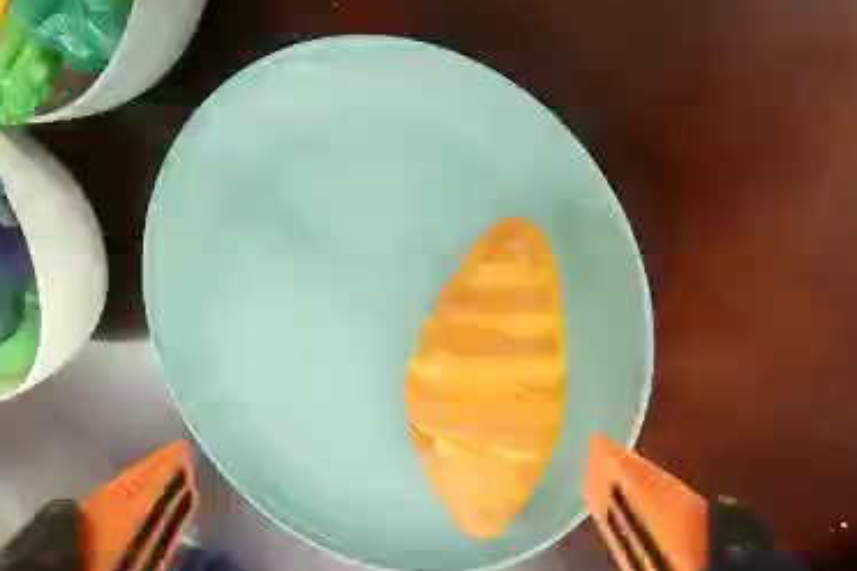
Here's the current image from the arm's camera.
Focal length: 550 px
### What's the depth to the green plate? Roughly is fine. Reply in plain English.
Depth: 11 inches.

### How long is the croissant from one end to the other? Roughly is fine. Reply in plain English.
Around 5 inches long.

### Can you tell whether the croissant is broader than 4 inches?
No

